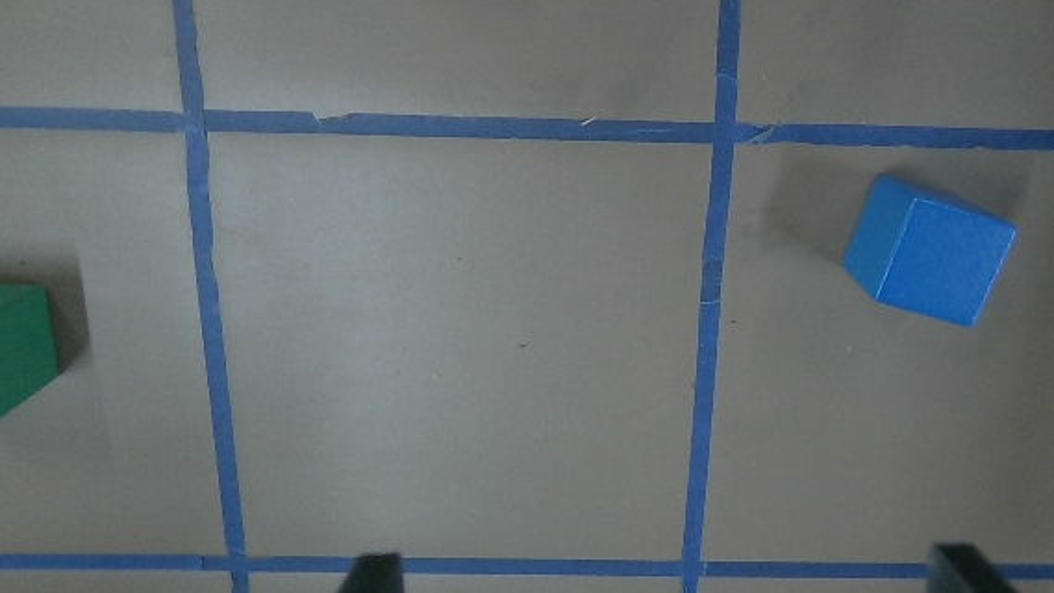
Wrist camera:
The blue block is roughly 6.5 centimetres across.
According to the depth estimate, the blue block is 36.8 centimetres from the camera.
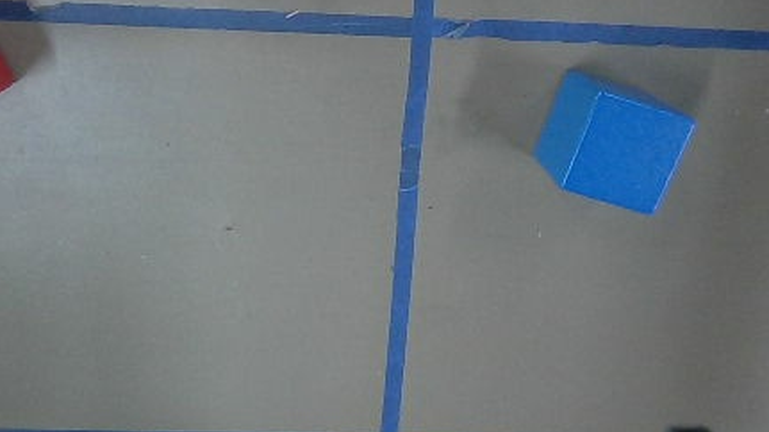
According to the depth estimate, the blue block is 37.4 centimetres from the camera.
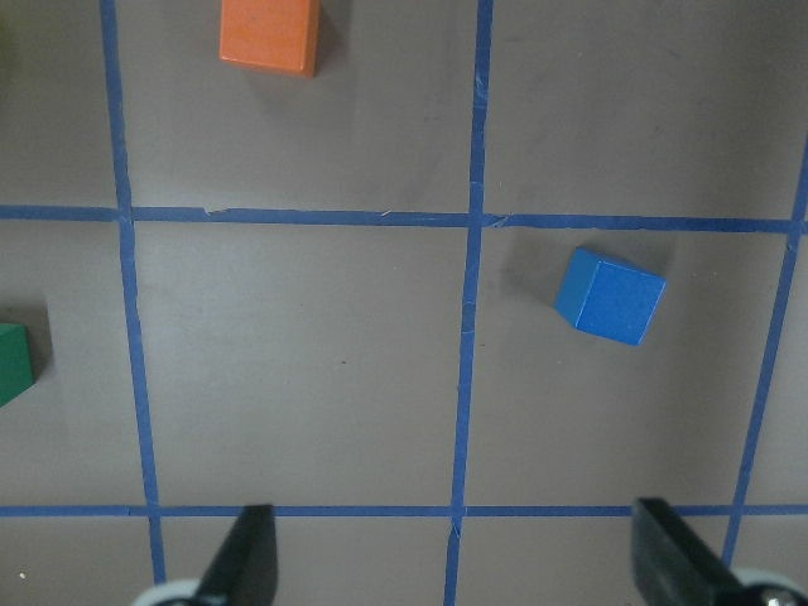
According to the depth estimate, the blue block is 38.4 centimetres from the camera.
